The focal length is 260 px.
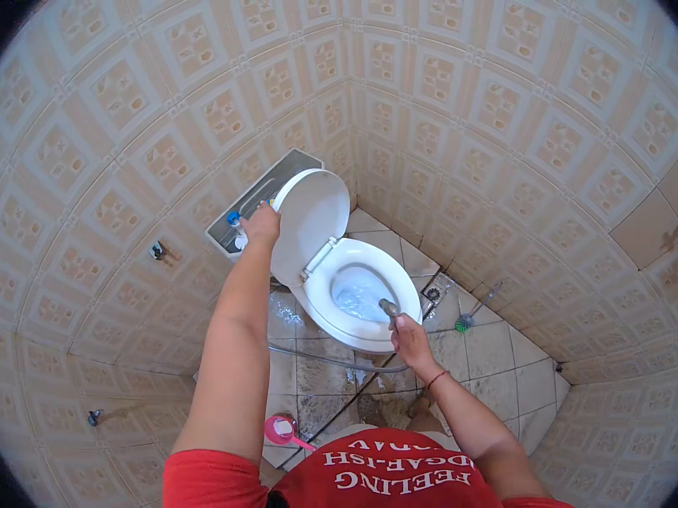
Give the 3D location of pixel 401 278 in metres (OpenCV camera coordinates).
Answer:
(0.231, 0.092, 0.944)

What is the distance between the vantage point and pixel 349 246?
100.7 centimetres

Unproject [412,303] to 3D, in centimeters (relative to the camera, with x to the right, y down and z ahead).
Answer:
(26.8, 18.2, 91.6)

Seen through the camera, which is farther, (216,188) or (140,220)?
(216,188)

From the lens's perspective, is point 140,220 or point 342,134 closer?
point 140,220

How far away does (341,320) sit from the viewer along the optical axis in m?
0.943

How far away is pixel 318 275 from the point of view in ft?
3.241

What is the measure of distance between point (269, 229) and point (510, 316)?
135.2 cm

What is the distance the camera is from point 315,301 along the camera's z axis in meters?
0.966

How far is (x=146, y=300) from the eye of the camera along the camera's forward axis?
737 mm

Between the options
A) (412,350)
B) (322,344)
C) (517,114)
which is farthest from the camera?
(322,344)

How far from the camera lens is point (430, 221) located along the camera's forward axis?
3.876 ft

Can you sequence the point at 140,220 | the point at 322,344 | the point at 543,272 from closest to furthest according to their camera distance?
1. the point at 140,220
2. the point at 543,272
3. the point at 322,344

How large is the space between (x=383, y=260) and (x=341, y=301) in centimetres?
32.3

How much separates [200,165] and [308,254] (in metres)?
0.507

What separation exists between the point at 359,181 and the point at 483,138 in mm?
796

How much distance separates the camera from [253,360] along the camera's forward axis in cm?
28.0

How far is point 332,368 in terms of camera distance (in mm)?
1214

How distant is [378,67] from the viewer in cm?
70.2

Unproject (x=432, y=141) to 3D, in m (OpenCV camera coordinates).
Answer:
(0.329, -0.398, 0.817)

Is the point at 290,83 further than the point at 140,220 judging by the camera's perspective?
Yes

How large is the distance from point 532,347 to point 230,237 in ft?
5.456

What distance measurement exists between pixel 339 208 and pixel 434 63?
58.1 centimetres
